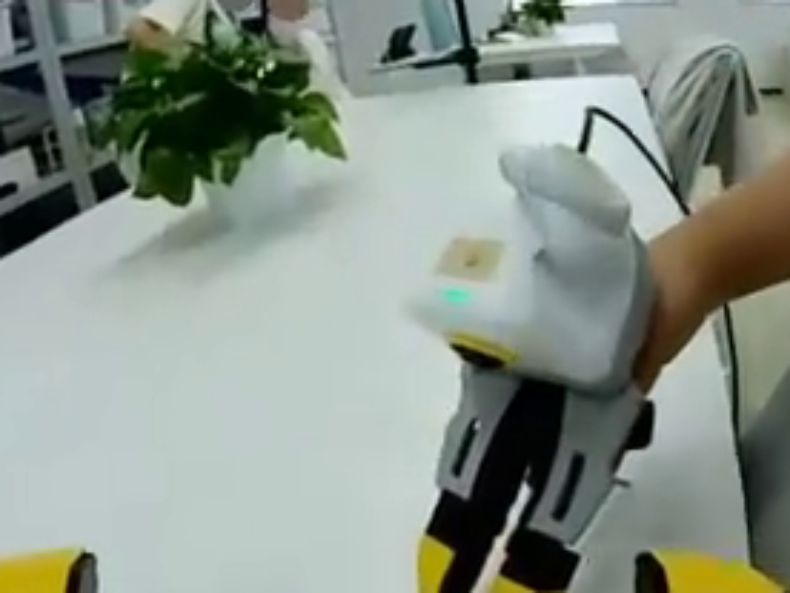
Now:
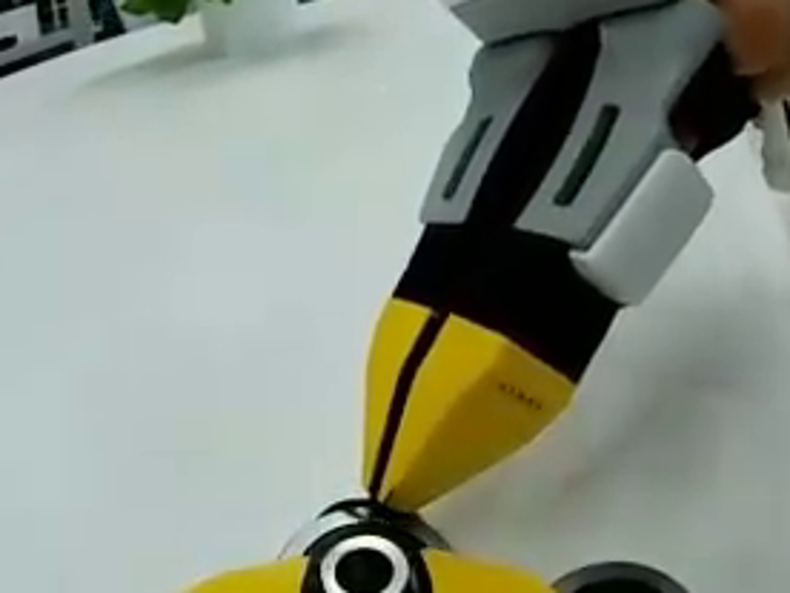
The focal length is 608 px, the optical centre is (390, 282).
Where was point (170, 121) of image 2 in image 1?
[205, 326]
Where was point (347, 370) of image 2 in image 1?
[401, 576]
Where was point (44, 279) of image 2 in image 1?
[151, 510]
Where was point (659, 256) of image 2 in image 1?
[578, 539]
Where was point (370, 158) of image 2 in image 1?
[386, 367]
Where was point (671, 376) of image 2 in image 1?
[620, 549]
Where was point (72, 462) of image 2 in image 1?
out of view
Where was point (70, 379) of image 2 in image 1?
out of view
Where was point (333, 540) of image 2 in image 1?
out of view
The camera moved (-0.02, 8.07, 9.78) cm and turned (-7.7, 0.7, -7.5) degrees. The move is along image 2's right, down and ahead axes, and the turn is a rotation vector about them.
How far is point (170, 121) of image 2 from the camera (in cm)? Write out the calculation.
Match in image 1: (205, 326)
Lens distortion: too large to triangulate
Depth: about 49.8 cm
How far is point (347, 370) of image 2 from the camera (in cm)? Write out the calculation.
Match in image 1: (401, 576)
Lens distortion: too large to triangulate
Depth: about 20.9 cm
